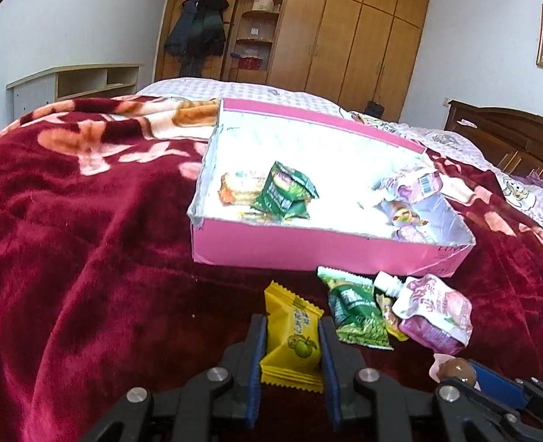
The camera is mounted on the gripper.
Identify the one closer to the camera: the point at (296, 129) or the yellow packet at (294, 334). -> yellow packet at (294, 334)
